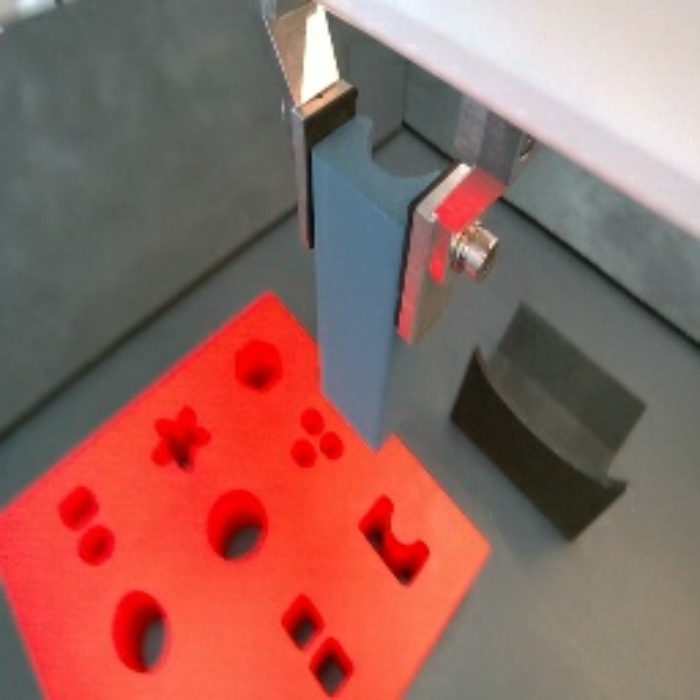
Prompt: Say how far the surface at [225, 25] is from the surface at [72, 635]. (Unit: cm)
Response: 41.0

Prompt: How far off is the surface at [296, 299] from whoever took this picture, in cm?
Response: 43.1

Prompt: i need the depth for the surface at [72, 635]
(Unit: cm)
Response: 24.0

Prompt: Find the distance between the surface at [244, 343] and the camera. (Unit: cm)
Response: 34.1

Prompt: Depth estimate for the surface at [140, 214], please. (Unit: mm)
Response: 395

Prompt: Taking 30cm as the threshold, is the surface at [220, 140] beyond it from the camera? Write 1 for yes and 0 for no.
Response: 1

